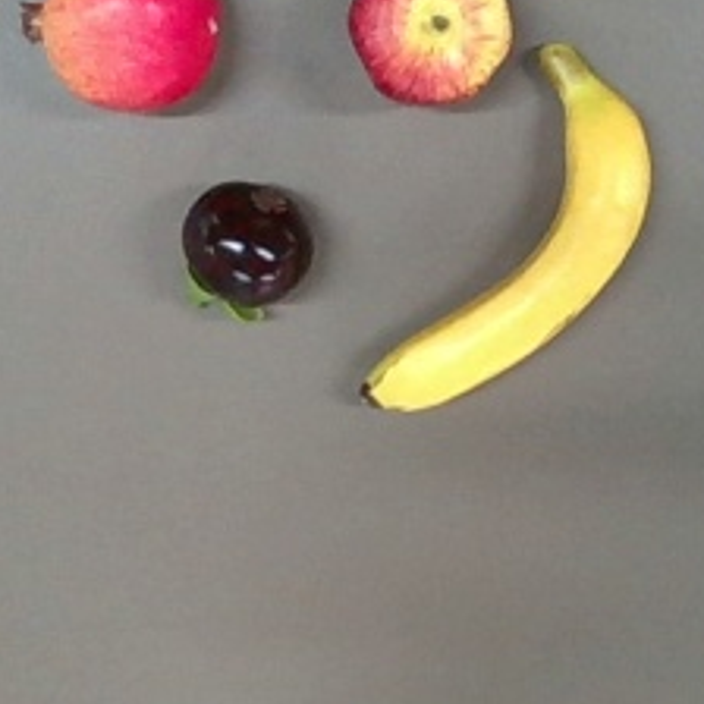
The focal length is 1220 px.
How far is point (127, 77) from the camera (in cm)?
52.9
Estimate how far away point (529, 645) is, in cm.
65.1
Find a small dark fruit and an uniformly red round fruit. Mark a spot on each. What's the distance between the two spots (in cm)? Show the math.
Small dark fruit: pixel (246, 237), depth ≈ 55.2 cm
Uniformly red round fruit: pixel (127, 17), depth ≈ 51.7 cm
Difference in the image plane ≈ 10.2 cm
Depth difference = 55.2 − 51.7 = 3.5 cm
Straight-line distance = √(difference in the image plane² + depth difference²) = √(10.2² + 3.5²) = 10.8 cm
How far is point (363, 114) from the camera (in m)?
0.590
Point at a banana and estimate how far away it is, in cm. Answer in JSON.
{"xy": [526, 309], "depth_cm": 57.1}
